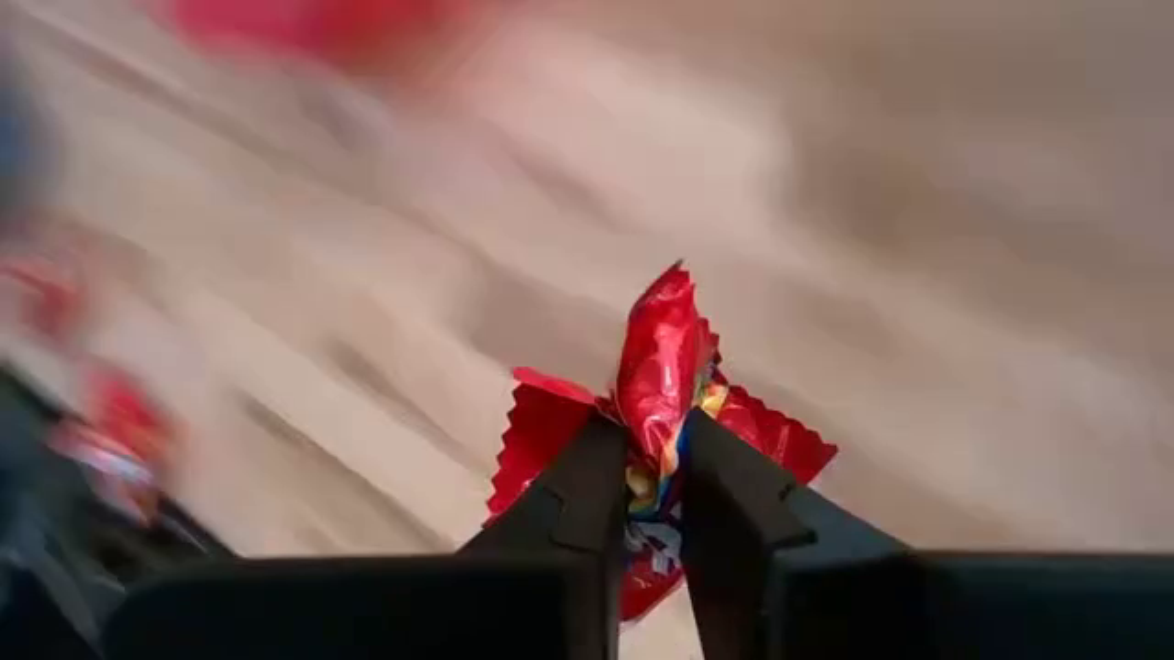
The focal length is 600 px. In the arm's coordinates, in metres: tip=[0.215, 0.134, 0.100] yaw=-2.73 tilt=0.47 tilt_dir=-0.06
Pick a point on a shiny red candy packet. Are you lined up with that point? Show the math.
Shiny red candy packet: at (664, 374)
Where the gripper would land: (760, 338)
Gap right in the image ~ 0.007 m, ignoring height (the point only appears left of the landing spot because of the viewpoint)
Gap up in the image ~ 0.014 m, ignoring height (the point only appears below the landing spot because of the viewpoint)
Image right, in the arm's axes = (cos(yaw), sin(yaw)) = (cos(-2.73), sin(-2.73)) = (-0.916, -0.400)
Image up, in the arm's axes = (-sin(yaw), cos(yaw)) = (0.400, -0.916)
Move = gap right * image right + gap up * image up = 0.007 * (-0.916, -0.400) + 0.014 * (0.400, -0.916) = (-0.001, -0.016) m
Target = tip + move = (0.215, 0.134) + (-0.001, -0.016) = (0.214, 0.118) m
Distance to move = sqrt((-0.001)**2 + (-0.016)**2) = 0.016 m
Lined up (within 0.02 m)? 0.016 < 0.02, so yes
